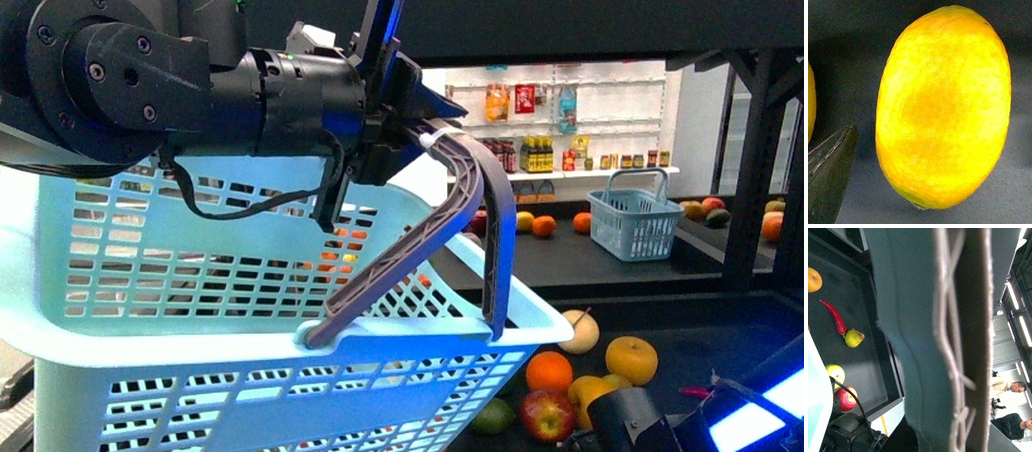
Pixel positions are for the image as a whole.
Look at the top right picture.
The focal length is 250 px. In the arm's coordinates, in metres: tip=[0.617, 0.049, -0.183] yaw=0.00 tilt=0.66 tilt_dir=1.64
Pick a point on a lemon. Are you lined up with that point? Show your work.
Lemon: at (943, 105)
Going straight down, the gripper lands at: (956, 132)
Offset right in the image: about -0.005 m
Offset up in the image: about 0.011 m
Image right, in the arm's axes = (cos(yaw), sin(yaw)) = (cos(0.00), sin(0.00)) = (1.000, 0.000)
Image up, in the arm's axes = (-sin(yaw), cos(yaw)) = (0.000, 1.000)
Move = offset right * image right + offset up * image up = -0.005 * (1.000, 0.000) + 0.011 * (0.000, 1.000) = (-0.005, 0.011) m
Goal = tip + move = (0.617, 0.049) + (-0.005, 0.011) = (0.612, 0.060) m
Length of the move = sqrt((-0.005)^2 + 0.011^2) = 0.012 m
Lined up (within 0.02 m)? 0.012 < 0.02, so yes
